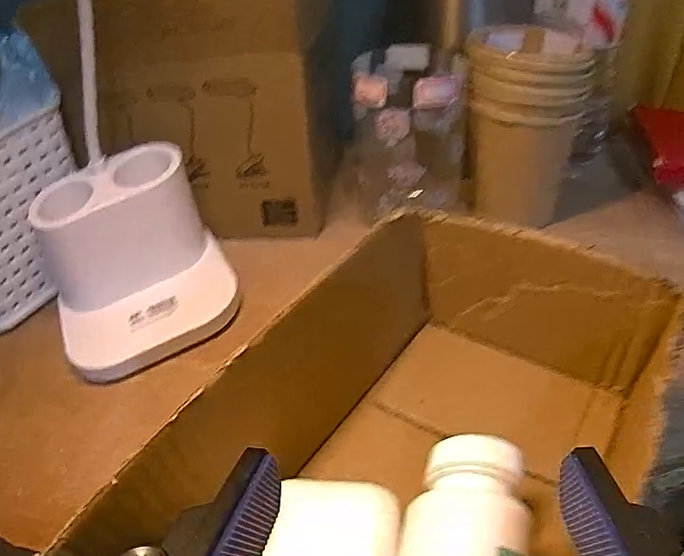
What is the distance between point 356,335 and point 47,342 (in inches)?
7.64

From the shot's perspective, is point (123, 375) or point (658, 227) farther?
point (658, 227)

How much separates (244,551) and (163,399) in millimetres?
168

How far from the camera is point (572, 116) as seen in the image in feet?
0.853

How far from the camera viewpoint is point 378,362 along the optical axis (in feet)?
0.758

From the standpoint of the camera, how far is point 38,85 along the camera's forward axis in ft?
0.865

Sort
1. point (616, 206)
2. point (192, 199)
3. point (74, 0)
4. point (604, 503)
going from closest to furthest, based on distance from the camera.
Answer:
1. point (604, 503)
2. point (74, 0)
3. point (192, 199)
4. point (616, 206)

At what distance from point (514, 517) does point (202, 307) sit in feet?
0.619

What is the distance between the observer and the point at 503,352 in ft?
0.775

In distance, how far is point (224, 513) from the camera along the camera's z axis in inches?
3.49

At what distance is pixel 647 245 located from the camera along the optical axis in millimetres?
296

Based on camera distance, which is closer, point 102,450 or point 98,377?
point 102,450

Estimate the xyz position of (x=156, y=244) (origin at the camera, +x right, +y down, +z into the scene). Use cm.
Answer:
(-10.1, -1.9, 27.6)

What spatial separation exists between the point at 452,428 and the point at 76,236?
8.12 inches

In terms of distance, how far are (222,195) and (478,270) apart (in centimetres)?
16.7

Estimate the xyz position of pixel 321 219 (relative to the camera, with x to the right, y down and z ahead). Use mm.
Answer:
(-13, -36, 329)

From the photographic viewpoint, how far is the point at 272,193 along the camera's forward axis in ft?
1.019

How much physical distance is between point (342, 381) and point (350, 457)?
0.031 meters

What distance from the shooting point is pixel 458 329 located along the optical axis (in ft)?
0.816

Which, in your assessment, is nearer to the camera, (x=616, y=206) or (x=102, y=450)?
(x=102, y=450)

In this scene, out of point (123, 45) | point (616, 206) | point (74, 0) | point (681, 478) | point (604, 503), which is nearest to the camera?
point (604, 503)

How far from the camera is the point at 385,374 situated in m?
0.236

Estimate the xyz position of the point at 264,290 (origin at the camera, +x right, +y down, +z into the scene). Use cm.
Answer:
(-4.4, 0.7, 29.5)
